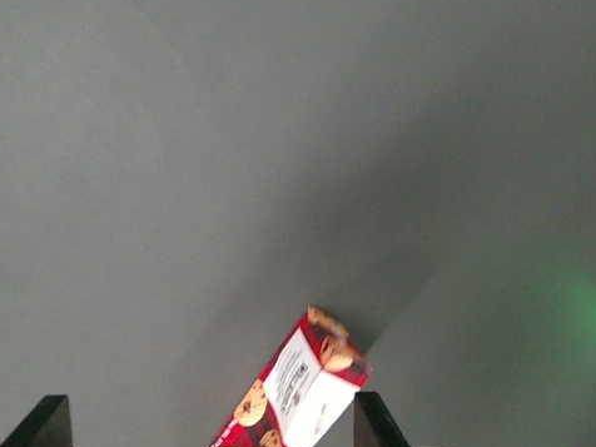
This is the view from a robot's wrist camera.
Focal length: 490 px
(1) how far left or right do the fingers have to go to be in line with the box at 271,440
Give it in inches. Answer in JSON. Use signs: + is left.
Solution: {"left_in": -1.4}
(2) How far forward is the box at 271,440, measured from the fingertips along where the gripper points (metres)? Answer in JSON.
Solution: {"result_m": 0.222}
